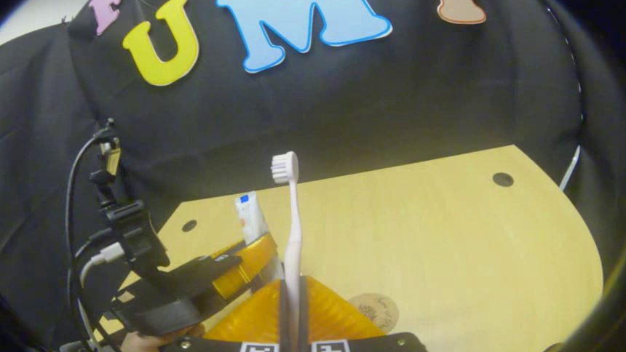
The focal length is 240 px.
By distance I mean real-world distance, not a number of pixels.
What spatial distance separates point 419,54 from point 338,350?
1.841 feet

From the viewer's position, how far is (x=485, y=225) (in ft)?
1.149

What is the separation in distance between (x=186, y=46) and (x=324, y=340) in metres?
0.750

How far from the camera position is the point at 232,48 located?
49.3cm

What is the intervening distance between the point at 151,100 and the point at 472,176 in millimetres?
979

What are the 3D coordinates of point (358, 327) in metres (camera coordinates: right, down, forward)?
(0.022, 0.077, 0.083)

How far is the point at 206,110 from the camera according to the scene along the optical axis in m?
0.610

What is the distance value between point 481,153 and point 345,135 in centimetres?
40.7

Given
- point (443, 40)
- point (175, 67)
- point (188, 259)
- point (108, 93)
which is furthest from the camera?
point (108, 93)

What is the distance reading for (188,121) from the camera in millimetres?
638

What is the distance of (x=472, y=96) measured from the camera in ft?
1.455

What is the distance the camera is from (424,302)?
27.5 centimetres

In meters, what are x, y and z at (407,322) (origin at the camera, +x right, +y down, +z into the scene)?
(0.145, 0.236, 0.253)

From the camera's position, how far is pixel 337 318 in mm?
92

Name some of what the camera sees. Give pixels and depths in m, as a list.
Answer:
- desktop (445, 257): 0.331 m
- coaster (375, 309): 0.290 m

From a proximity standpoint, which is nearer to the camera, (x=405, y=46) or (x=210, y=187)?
(x=405, y=46)

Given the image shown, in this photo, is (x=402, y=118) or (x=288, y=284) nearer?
(x=288, y=284)

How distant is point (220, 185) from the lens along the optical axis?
2.539ft
